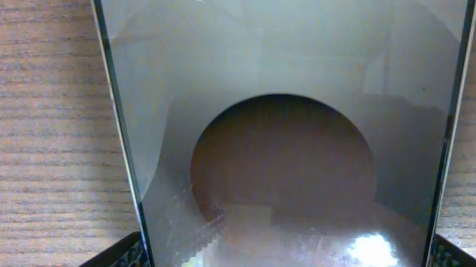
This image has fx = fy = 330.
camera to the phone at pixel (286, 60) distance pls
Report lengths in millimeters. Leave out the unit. 74
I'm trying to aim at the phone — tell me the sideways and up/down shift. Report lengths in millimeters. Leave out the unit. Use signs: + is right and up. 1, 56
